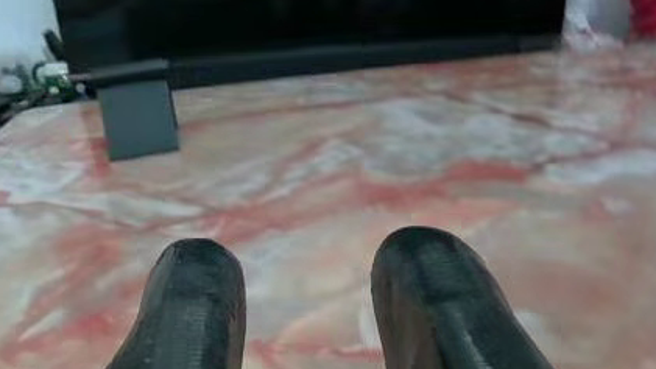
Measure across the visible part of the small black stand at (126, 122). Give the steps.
Real size: about 8.7 cm
Opposite edges: (118, 65), (132, 157)
Size in the image = sqrt((132 - 118)^2 + (157 - 65)^2) = 93 px
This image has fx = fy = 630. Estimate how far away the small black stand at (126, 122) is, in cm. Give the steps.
Distance from the camera = focal length * real size / size in the image = 630 * 8.7 / 93 = 58.9 cm
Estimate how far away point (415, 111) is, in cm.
62.1
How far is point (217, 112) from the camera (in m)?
0.690
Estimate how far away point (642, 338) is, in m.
0.286
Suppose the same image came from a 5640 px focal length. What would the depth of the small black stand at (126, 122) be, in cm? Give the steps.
Distance from the camera = focal length * real size / size in the image = 5640 * 8.7 / 93 = 527.6 cm
